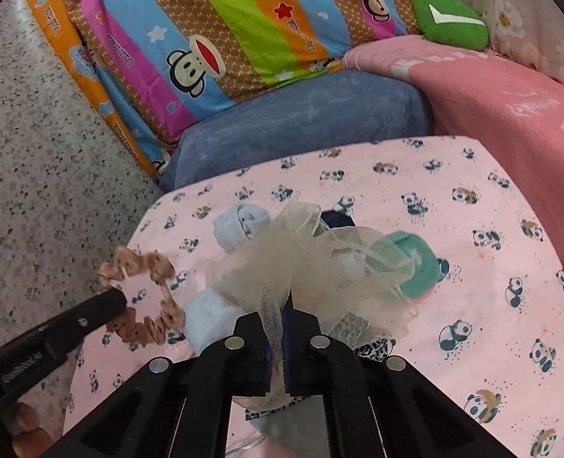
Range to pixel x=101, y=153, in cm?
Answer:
55.3 centimetres.
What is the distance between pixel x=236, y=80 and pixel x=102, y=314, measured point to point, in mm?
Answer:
834 millimetres.
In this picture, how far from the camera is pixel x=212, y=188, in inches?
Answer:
16.8 inches.
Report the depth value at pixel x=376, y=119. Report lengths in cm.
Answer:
53.8 centimetres.
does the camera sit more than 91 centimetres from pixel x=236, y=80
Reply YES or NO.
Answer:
NO.
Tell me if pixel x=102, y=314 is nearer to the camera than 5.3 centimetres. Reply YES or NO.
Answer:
NO.
